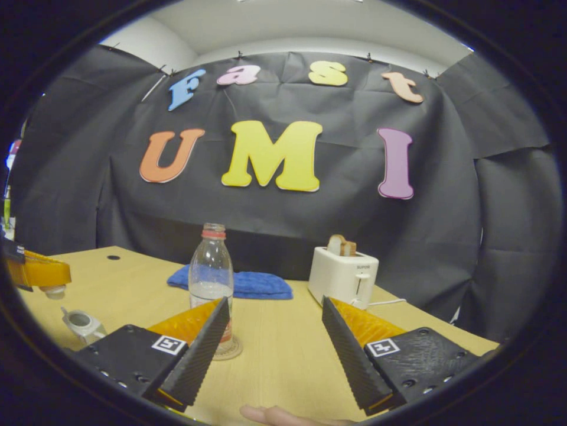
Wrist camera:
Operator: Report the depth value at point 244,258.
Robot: 65 cm
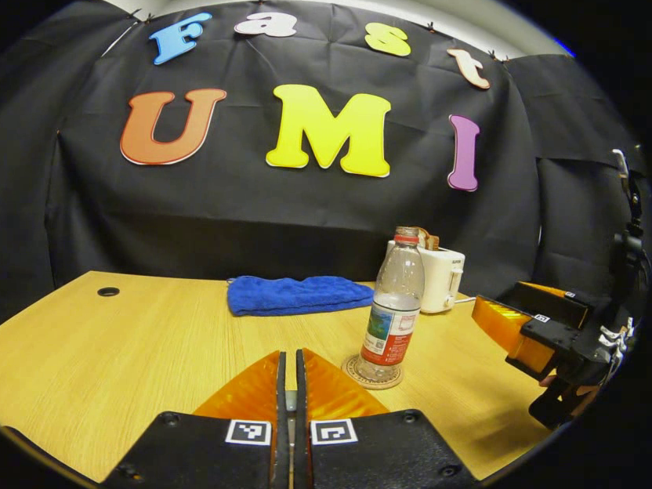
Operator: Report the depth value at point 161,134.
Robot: 51 cm
